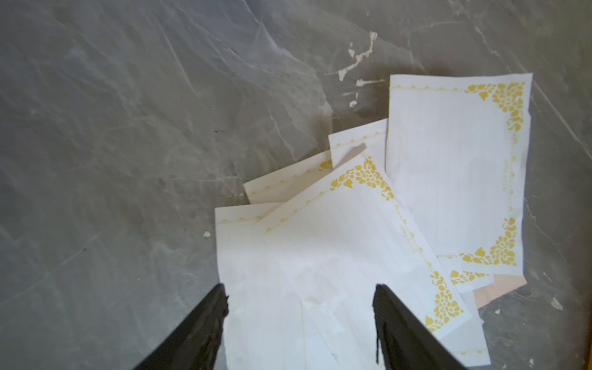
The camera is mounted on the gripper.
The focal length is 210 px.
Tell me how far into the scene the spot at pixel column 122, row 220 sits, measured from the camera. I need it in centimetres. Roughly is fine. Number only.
14
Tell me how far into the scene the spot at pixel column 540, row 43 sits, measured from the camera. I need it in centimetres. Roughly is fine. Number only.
23
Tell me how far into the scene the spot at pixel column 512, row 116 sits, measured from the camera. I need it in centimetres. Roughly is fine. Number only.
16
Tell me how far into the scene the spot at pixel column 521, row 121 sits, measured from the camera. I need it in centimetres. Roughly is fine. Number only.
16
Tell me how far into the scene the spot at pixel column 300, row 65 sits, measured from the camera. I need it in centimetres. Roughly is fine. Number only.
18
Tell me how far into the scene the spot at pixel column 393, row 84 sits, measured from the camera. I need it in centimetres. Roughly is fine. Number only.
16
